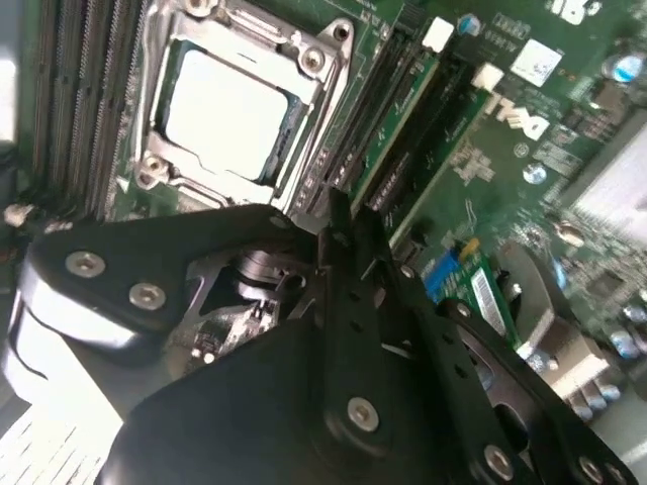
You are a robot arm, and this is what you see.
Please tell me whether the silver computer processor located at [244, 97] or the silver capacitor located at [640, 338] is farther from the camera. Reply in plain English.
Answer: The silver capacitor is the farther one.
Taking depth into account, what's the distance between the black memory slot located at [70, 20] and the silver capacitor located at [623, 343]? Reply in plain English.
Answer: My estimate is 10.9 in.
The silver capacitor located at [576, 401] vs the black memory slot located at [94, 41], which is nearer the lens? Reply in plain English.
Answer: The black memory slot is nearer.
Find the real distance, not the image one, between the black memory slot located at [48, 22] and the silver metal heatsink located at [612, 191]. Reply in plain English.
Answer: About 9.0 in.
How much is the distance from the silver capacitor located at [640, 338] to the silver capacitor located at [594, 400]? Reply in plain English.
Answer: About 1.7 in, straight-line.
